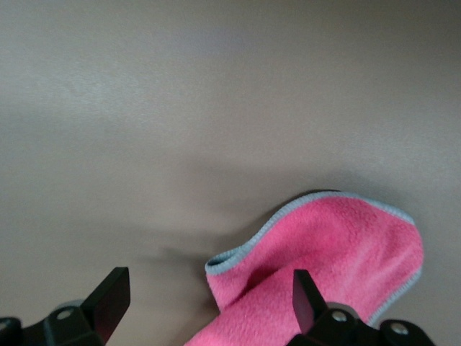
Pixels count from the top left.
<question>Estimate the camera's range to the towel seen at (357, 244). Answer in meters. Just the number.</question>
<answer>0.180</answer>
<question>In the wrist camera, up or down from the end effector centerline, how far is the towel seen at (357, 244)? Answer in meters. Just the number. Use signs: + is down.</question>
<answer>-0.012</answer>
<question>How far sideways must you move the gripper to be aligned with the towel seen at (357, 244)? Answer in meters. Just the number. Use signs: + is right.</question>
<answer>0.092</answer>
